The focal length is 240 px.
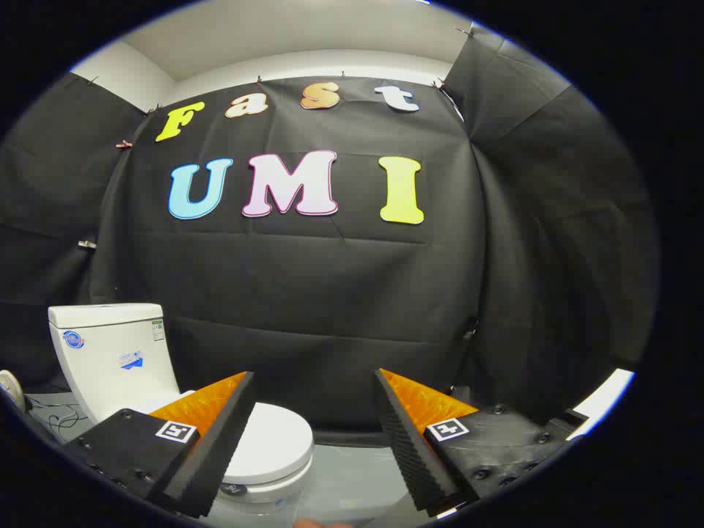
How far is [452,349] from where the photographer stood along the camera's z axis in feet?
2.680

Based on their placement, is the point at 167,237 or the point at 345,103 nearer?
the point at 167,237

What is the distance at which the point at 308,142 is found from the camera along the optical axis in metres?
0.927

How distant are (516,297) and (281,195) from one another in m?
0.992

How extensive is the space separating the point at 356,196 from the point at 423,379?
2.763 ft

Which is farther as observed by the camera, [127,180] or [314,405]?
[127,180]

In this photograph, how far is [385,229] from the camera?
2.864 ft

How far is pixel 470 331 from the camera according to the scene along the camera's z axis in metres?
0.837

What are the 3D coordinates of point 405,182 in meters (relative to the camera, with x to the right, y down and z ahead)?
(0.230, -0.379, 0.921)

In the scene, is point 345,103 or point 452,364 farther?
point 345,103

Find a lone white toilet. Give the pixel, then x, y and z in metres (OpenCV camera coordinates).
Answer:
[134, 367], at (-0.526, 0.294, 0.353)

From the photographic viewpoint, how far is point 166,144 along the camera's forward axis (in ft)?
3.003

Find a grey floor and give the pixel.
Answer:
(354, 477)

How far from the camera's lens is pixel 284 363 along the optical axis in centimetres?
76.4

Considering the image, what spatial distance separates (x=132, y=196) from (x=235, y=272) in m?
0.913

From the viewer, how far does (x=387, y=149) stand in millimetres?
951

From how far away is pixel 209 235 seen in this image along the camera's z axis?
0.827 m

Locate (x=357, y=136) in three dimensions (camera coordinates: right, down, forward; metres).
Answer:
(0.047, -0.663, 0.953)

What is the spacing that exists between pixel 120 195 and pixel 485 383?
84.23 inches
